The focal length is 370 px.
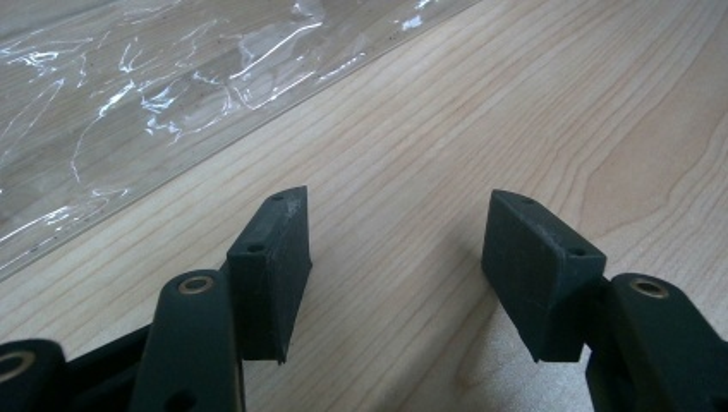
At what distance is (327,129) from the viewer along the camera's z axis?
0.440ft

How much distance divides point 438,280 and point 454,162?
43mm

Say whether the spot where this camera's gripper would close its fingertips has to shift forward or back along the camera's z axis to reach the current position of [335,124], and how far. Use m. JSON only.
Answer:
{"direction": "forward", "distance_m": 0.022}

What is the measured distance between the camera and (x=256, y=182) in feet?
0.41

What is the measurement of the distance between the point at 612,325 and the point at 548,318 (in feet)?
0.04

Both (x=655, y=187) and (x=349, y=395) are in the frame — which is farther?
(x=655, y=187)

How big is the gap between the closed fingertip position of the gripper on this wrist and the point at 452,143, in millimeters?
41

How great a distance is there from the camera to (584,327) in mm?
70

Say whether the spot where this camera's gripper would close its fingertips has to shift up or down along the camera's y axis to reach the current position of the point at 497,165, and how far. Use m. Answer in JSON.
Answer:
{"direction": "up", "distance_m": 0.021}

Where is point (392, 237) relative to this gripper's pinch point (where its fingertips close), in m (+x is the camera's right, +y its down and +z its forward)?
(-0.001, 0.002, 0.001)

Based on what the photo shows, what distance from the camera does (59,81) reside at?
0.14m

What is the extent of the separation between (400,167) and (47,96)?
5.41 inches

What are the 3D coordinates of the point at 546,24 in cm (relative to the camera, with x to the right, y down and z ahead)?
(8.1, -8.0, 16.4)

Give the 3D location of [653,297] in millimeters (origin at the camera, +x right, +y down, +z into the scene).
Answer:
(48, 15, 62)

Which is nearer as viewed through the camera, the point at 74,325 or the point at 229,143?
the point at 74,325

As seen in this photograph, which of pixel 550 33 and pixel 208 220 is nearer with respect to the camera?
pixel 208 220

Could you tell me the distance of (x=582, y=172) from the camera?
12.6 centimetres

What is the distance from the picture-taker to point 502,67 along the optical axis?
0.493 feet

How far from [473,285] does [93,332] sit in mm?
105

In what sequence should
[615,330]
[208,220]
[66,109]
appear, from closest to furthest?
[615,330] → [208,220] → [66,109]

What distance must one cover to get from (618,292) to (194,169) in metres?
0.12

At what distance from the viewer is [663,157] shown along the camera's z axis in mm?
129

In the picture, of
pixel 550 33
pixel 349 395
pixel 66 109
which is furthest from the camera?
pixel 550 33

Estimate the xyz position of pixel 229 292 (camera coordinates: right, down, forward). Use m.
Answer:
(-0.023, 0.015, 0.064)

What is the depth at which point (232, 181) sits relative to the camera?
12.3 cm

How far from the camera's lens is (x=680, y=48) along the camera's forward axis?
157 millimetres

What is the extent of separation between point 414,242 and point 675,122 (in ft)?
0.36
